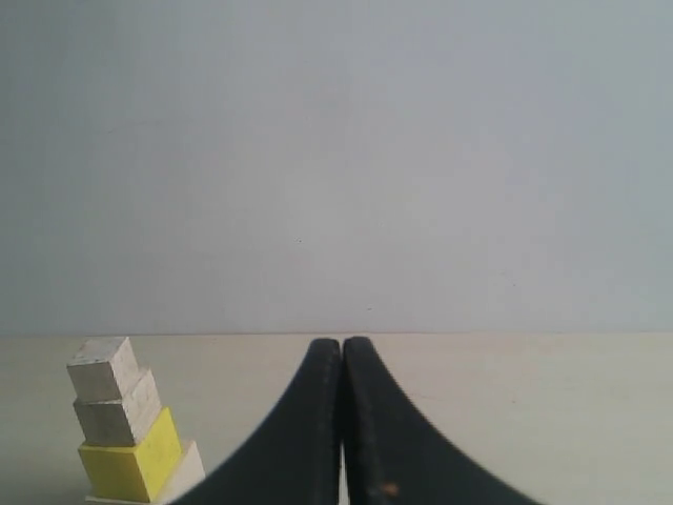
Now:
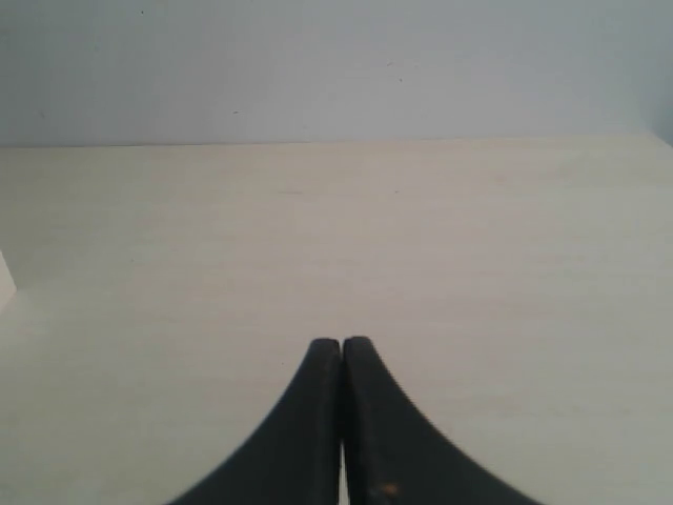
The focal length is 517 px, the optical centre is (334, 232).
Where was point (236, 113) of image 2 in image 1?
[370, 311]
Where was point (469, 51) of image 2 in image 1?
[577, 262]
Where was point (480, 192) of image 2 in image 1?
[595, 405]
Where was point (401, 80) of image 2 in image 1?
[514, 285]
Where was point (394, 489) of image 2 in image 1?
on the gripper
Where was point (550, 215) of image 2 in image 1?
[665, 439]
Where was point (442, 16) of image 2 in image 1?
[547, 236]
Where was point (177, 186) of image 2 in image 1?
hidden
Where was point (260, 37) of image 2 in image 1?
[390, 257]
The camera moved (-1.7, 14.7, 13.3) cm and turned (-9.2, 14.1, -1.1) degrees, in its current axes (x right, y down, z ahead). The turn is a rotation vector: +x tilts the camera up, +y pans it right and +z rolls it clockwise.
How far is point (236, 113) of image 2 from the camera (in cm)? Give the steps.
Match in image 1: (370, 311)
Lens distortion: small
Without the rotation = (370, 311) rotated by (9.2, -14.1, 1.1) degrees = (241, 227)
Disparity in y = 227 - 113 = 114 px
Pixels from centre = 227 - 232 = -5 px
Depth = (focal length * move down - pixels from centre * move ahead) / disparity = (517 * 14.7 - (-5) * 13.3) / 114 = (7599.9 - (-66.5)) / 114 = 7666.4 / 114 = 67.2 cm
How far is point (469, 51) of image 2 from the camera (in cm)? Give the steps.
Match in image 1: (577, 262)
Lens distortion: small
Without the rotation = (577, 262) rotated by (9.2, -14.1, 1.1) degrees = (436, 182)
Disparity in y = 182 - 51 = 131 px
Pixels from centre = 182 - 232 = -50 px
Depth = (focal length * move down - pixels from centre * move ahead) / disparity = (517 * 14.7 - (-50) * 13.3) / 131 = (7599.9 - (-665)) / 131 = 8264.9 / 131 = 63.1 cm
